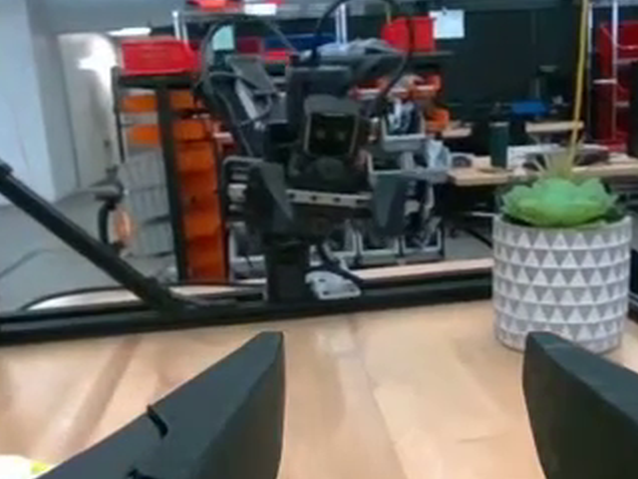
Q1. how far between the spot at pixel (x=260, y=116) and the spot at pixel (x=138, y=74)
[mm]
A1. 2215 millimeters

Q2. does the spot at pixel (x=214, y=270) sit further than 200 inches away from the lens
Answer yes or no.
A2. no

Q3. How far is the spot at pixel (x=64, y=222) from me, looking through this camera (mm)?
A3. 733 millimeters

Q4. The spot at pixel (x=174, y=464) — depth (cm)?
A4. 6.2 centimeters

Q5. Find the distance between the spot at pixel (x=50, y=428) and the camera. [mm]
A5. 539 millimeters

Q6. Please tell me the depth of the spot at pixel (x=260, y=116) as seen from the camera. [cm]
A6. 76.1 centimeters

